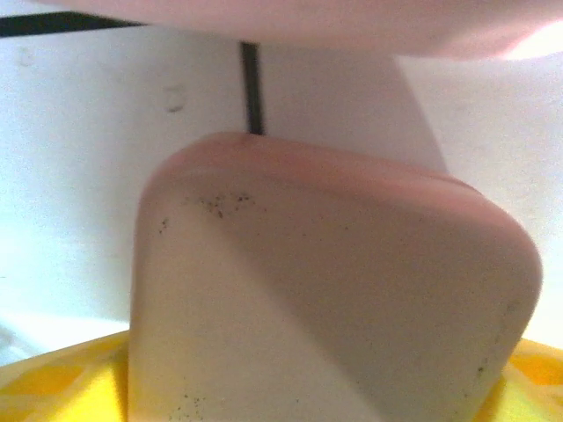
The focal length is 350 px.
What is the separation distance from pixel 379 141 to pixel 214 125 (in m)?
0.04

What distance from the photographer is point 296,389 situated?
6.6 centimetres

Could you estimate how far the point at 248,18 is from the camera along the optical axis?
69 mm

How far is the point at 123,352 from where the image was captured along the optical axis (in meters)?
0.08

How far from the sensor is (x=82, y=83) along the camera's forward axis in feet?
0.26

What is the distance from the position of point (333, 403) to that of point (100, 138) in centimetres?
7.8

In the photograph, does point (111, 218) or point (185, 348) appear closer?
point (185, 348)

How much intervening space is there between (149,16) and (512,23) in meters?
0.07

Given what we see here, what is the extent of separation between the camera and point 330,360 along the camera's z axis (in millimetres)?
63

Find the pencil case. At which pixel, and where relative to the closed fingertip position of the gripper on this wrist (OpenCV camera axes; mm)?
(325, 308), offset (6, -18, -33)

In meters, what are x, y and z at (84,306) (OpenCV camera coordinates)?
(-0.059, 0.028, 0.104)

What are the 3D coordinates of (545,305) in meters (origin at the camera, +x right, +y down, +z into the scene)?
(0.066, 0.023, 0.085)

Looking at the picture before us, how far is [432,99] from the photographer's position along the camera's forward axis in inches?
2.79

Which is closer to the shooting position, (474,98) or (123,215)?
(474,98)

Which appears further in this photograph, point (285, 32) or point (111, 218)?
point (111, 218)

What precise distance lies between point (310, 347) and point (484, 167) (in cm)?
5.3

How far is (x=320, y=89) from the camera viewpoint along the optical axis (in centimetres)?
7.3

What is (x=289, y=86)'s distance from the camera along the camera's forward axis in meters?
0.07
